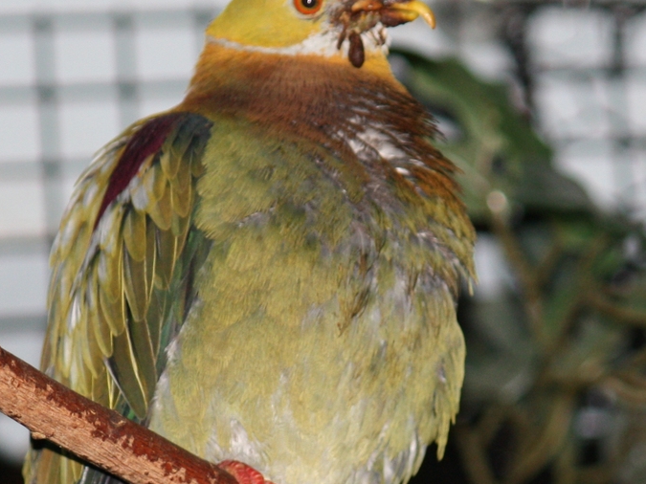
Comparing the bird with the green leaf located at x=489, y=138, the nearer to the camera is the bird.
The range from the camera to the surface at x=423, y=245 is 40.2 cm.
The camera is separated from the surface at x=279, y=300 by 38.5 cm.
